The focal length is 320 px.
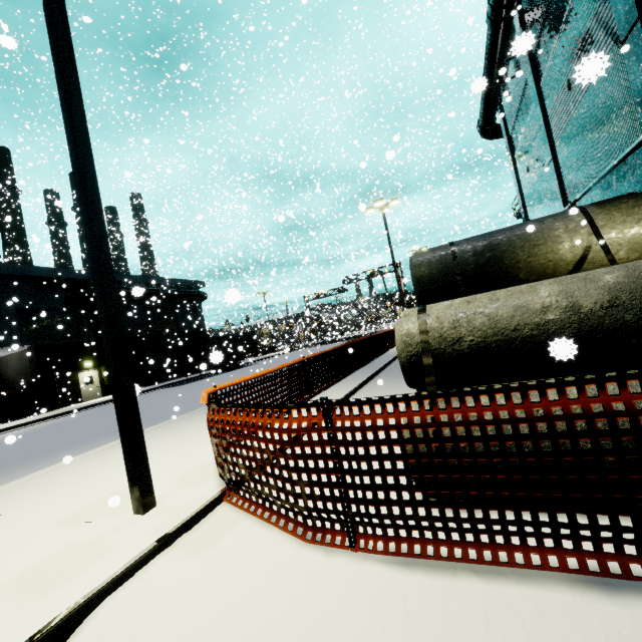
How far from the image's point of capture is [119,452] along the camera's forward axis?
683 cm

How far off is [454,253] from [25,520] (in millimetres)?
10202

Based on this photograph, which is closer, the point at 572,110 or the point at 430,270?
the point at 430,270

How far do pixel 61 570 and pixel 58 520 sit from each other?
148 cm

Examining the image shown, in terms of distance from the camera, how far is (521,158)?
2077 cm

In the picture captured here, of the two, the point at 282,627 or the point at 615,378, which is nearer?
the point at 615,378

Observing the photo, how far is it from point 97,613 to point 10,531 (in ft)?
8.61

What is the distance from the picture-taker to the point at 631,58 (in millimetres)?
8109

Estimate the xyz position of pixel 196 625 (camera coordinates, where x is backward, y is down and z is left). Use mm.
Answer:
(-2188, 2075, 851)

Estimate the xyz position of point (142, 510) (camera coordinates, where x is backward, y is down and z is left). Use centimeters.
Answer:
(-366, 216, 203)

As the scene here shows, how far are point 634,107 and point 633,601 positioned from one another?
12.2m

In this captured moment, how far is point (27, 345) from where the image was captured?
902 inches

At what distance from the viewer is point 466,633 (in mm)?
1772

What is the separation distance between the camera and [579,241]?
7.14 meters

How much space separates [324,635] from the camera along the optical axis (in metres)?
1.92

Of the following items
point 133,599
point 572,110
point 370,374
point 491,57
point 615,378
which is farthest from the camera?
point 491,57

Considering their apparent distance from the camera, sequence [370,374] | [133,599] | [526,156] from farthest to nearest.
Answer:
[526,156], [370,374], [133,599]

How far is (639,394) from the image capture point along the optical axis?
1.83m

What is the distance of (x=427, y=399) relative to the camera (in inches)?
90.8

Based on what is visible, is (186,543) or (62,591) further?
(186,543)

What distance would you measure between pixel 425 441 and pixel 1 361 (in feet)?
117

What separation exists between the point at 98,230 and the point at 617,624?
5414mm

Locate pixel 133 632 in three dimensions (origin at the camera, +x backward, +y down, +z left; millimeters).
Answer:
(-2264, 2196, 1319)
